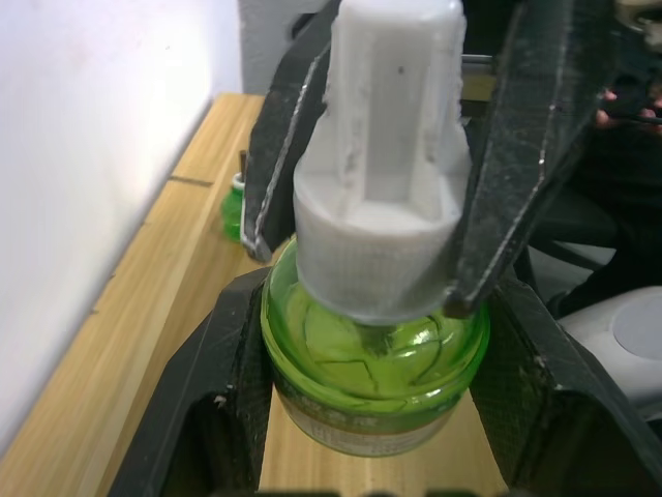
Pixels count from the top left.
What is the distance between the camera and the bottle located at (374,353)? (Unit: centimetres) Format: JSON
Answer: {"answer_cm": 6.3}
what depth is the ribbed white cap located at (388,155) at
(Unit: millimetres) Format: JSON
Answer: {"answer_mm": 53}
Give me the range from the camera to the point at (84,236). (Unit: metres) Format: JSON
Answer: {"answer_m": 0.281}
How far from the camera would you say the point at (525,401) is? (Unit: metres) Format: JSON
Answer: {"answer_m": 0.062}
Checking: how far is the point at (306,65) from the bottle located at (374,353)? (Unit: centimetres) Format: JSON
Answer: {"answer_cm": 4.8}
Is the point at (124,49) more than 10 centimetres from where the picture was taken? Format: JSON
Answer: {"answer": true}
